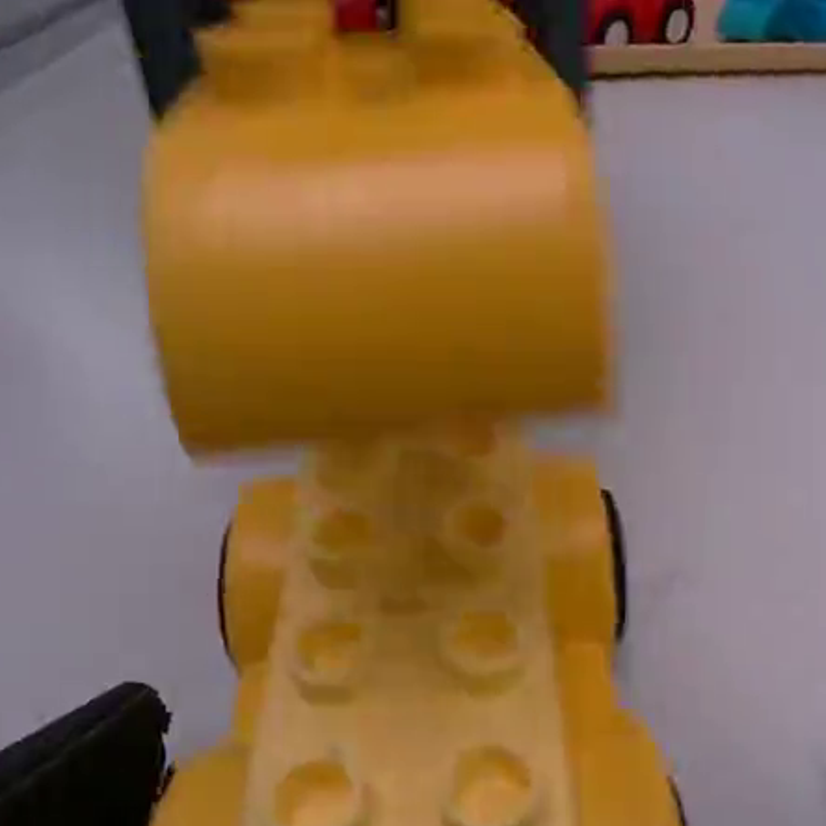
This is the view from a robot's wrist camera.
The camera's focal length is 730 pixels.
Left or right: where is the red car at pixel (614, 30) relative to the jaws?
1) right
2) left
1
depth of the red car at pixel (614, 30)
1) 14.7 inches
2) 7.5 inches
1
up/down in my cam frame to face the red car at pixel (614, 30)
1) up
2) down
1
